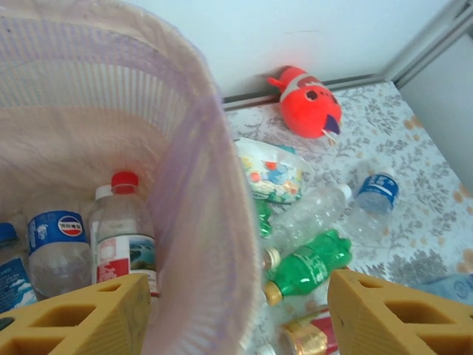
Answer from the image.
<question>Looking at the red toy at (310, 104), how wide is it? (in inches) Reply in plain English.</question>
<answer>To fit around the red toy at (310, 104), the fingers should spread 3.9 in.</answer>
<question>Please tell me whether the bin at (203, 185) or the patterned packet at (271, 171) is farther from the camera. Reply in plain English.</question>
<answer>In terms of distance to the camera, between the bin at (203, 185) and the patterned packet at (271, 171) the larger belongs to the patterned packet.</answer>
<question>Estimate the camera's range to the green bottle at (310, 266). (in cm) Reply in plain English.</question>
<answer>The range from the camera to the green bottle at (310, 266) is 41.3 cm.</answer>
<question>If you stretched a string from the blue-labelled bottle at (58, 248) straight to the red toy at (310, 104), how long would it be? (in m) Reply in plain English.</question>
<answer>The 3D distance between the blue-labelled bottle at (58, 248) and the red toy at (310, 104) comes to 0.425 m.</answer>
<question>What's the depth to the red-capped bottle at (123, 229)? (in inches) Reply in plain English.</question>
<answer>From where the picture was taken, the red-capped bottle at (123, 229) is about 12.3 in away.</answer>
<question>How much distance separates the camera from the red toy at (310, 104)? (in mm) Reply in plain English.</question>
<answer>The camera is separated from the red toy at (310, 104) by 501 mm.</answer>
